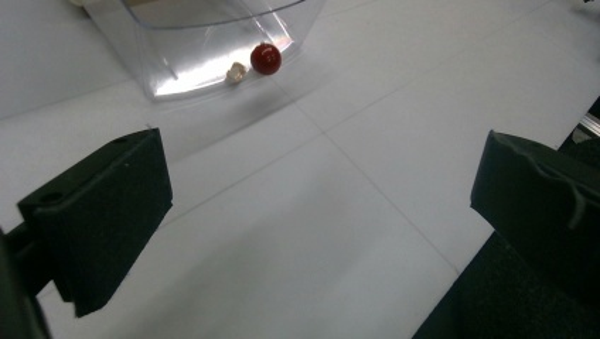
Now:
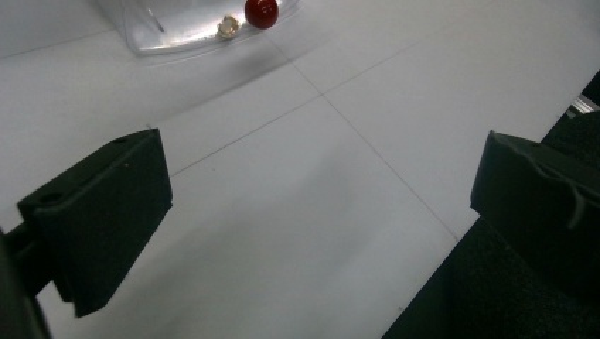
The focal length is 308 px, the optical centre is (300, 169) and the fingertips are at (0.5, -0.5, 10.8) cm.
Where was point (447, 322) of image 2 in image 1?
out of view
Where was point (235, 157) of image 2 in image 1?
[241, 195]
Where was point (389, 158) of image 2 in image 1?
[388, 192]
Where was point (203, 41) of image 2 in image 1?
[212, 86]
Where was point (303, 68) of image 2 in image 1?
[306, 108]
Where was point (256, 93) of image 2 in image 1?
[261, 133]
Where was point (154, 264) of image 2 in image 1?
[162, 298]
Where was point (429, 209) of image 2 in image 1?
[428, 242]
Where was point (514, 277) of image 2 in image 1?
[521, 307]
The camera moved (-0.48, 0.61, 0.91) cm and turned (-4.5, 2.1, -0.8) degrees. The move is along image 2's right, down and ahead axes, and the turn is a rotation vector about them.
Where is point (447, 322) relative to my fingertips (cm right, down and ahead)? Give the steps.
Same point in image 1: out of view, so can't triangulate
Estimated depth ≈ 13.4 cm
Right of the camera = (x − centre x) × depth / focal length = (447 − 300) × 13.4 / 308 = 6.4 cm
Down from the camera = (y − centre y) × depth / focal length = (322 − 169) × 13.4 / 308 = 6.7 cm
Offset = (right, down, depth) − fingertips = (6.4, 6.7, 13.4) − (0.5, -0.5, 10.8) = (5.9, 7.2, 2.6) cm
Would closing now pinch that exact spot? no
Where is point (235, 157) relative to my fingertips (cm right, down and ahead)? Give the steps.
Same point in image 1: (241, 195)
Lens distortion: small
Without the rotation = (241, 195) rotated by (4.5, -2.1, 0.8) degrees = (229, 170)
Shift in y = 170 − 157 = 13 px
Pixels from centre = 170 − 169 = 1 px
Depth = (focal length × move down − pixels from centre × move ahead) / shift = (308 × 0.61 − 1 × 0.91) / 13 = (187.88 − 0.91) / 13 = 186.97 / 13 = 14.4 cm
Right of the camera = (x − centre x) × depth / focal length = (235 − 300) × 14.4 / 308 = -3.0 cm
Down from the camera = (y − centre y) × depth / focal length = (157 − 169) × 14.4 / 308 = -0.6 cm
Offset = (right, down, depth) − fingertips = (-3.0, -0.6, 14.4) − (0.5, -0.5, 10.8) = (-3.5, -0.1, 3.6) cm
Would closing now pinch that exact spot? no
